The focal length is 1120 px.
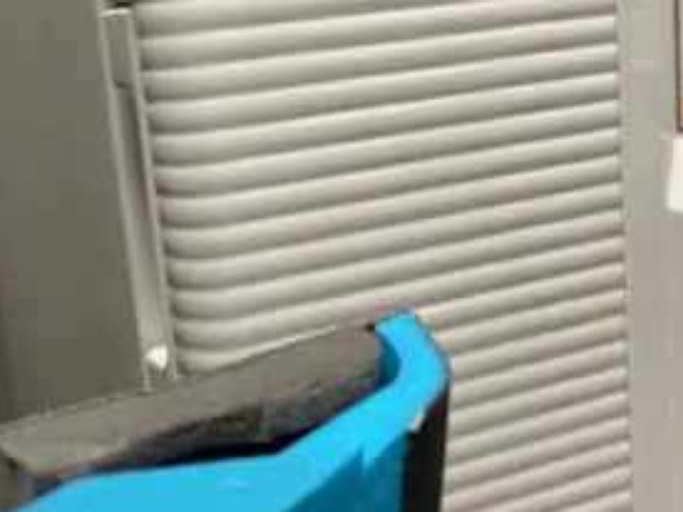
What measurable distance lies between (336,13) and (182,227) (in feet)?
0.190

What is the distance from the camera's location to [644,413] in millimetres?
305

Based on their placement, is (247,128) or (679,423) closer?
(247,128)

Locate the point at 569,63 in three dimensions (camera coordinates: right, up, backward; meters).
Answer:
(0.055, 0.047, -0.275)

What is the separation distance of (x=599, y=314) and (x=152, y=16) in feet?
0.453

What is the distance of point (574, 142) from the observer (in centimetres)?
28.0

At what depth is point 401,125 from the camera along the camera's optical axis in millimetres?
257

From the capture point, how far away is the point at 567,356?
290 mm

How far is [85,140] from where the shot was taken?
28.1 cm

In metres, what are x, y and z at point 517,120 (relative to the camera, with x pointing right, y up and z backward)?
(0.042, 0.032, -0.271)

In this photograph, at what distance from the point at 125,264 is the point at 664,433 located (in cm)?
15.0

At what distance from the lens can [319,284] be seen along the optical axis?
25.5 cm

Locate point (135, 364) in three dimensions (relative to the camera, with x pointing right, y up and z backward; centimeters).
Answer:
(-5.1, -2.7, -27.6)

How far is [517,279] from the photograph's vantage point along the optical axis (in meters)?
0.279

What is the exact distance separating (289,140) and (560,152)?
0.238 ft

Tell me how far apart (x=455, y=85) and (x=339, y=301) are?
0.057 meters

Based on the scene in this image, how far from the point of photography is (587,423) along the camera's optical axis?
0.297 meters

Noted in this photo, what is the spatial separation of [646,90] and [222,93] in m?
0.114

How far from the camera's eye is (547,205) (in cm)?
27.9
